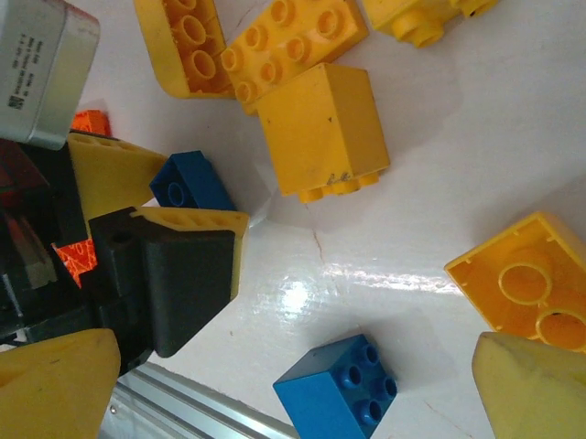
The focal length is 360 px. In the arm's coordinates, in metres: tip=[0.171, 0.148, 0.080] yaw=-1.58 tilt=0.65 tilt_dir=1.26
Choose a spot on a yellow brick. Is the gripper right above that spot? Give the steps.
Yellow brick: at (299, 34)
Spot straight below the gripper: (396, 262)
Offset right in the image ≈ -0.042 m
Offset up in the image ≈ 0.089 m
Image right, in the arm's axes = (cos(yaw), sin(yaw)) = (cos(-1.58), sin(-1.58)) = (-0.009, -1.000)
Image up, in the arm's axes = (-sin(yaw), cos(yaw)) = (1.000, -0.009)
Move = offset right × image right + offset up × image up = -0.042 × (-0.009, -1.000) + 0.089 × (1.000, -0.009) = (0.089, 0.041) m
New position = tip + move = (0.171, 0.148) + (0.089, 0.041) = (0.260, 0.189) m
Length of the move = √(0.089² + 0.041²) = 0.098 m
Lined up (within 0.02 m)? 0.098 ≥ 0.02, so no
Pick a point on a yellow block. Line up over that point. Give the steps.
Yellow block: at (320, 123)
Spot straight below the gripper: (396, 262)
Offset right in the image ≈ -0.019 m
Offset up in the image ≈ 0.056 m
Image right, in the arm's axes = (cos(yaw), sin(yaw)) = (cos(-1.58), sin(-1.58)) = (-0.009, -1.000)
Image up, in the arm's axes = (-sin(yaw), cos(yaw)) = (1.000, -0.009)
Move = offset right × image right + offset up × image up = -0.019 × (-0.009, -1.000) + 0.056 × (1.000, -0.009) = (0.056, 0.018) m
New position = tip + move = (0.171, 0.148) + (0.056, 0.018) = (0.227, 0.166) m
Length of the move = √(0.056² + 0.018²) = 0.059 m
Already lined up (within 0.02 m)? 0.059 ≥ 0.02, so no
